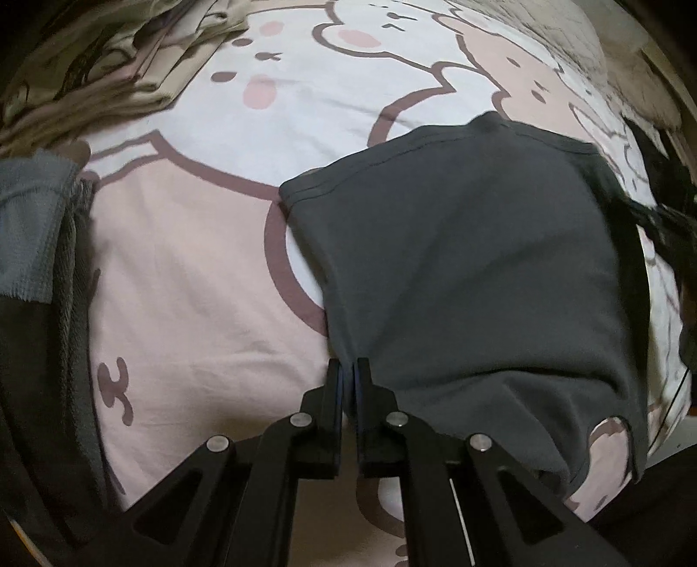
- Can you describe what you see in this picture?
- My black gripper is at a dark grey piece of cloth lying on a pink and white sheet with cartoon animals, with other folded fabrics to the left.
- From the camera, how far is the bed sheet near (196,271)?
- 12.3 cm
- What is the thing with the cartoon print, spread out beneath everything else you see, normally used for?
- Covering a bed
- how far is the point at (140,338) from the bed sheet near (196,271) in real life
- 4.9 cm
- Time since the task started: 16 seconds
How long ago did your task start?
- 16 seconds ago
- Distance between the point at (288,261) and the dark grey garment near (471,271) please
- 10.0 cm
